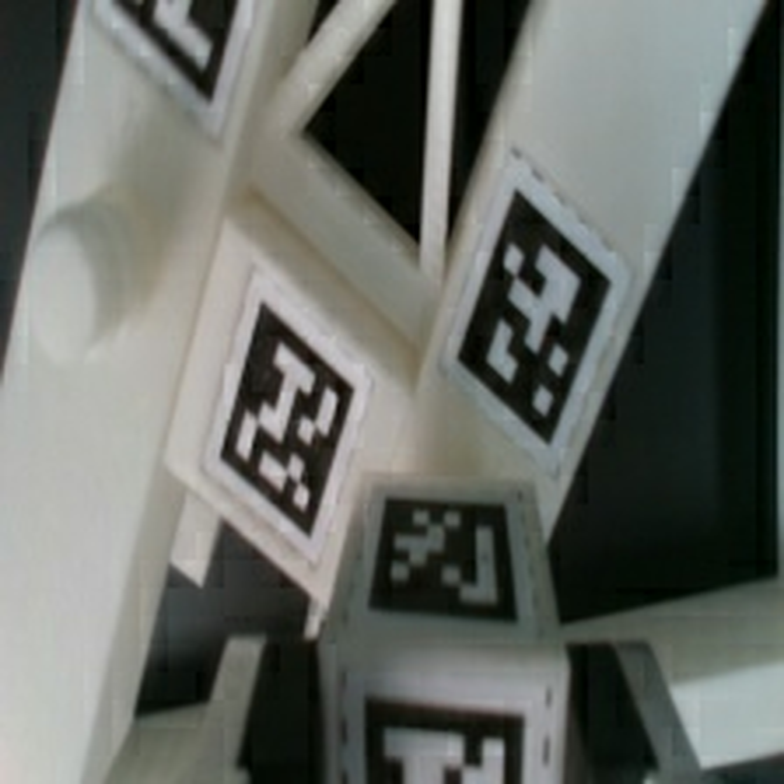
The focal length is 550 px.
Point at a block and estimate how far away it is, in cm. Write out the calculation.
Pixel: (292, 390)
Edge pixels: (188, 371), (394, 439)
Span in pixels = sqrt((394 - 188)**2 + (439 - 371)**2) = 217 px
Actual span ~ 4.1 cm
Depth = focal length * actual span / span in pixels = 550 * 4.1 / 217 = 10.4 cm
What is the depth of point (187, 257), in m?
0.104
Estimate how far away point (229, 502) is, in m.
0.112
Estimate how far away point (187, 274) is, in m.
0.104
